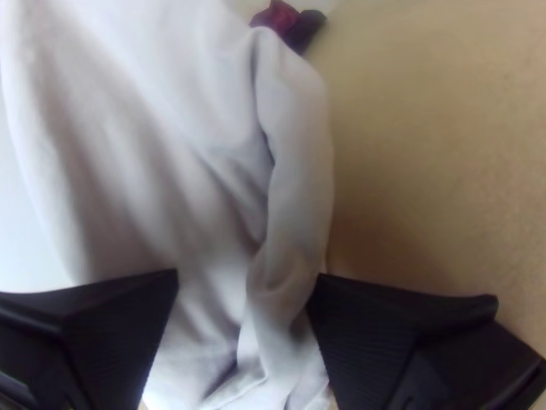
Looking through the camera, the point at 90,156 is about 9.0 cm away.
The distance from the point at 203,367 to the point at 98,179 is 9.6 cm.
From where the picture was taken, the point at 111,126 is about 9.3 cm away.
The photo places the point at 374,288 at a depth of 7.1 cm.
